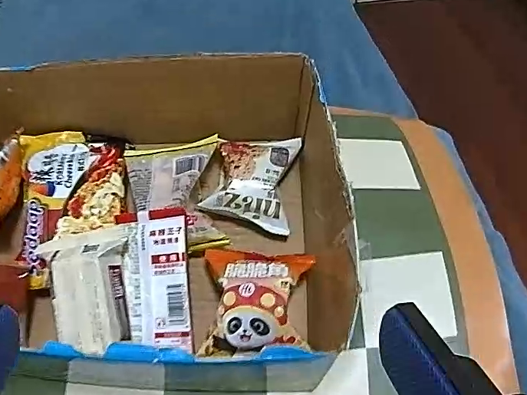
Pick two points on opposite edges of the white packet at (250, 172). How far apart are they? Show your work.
True size ≈ 7.3 cm
Endpoints: (244, 220), (255, 142)
Size in pixels = √((255 - 244)² + (220 - 142)²) = 79 px
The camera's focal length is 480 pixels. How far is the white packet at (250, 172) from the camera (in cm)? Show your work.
Distance from the camera = focal length · true size / size in pixels = 480 · 7.3 / 79 = 44.4 cm
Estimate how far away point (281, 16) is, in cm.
125.5
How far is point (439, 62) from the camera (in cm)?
170.1
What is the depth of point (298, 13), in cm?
125.4
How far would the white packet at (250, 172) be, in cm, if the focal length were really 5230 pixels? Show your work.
Distance from the camera = focal length · true size / size in pixels = 5230 · 7.3 / 79 = 483.3 cm
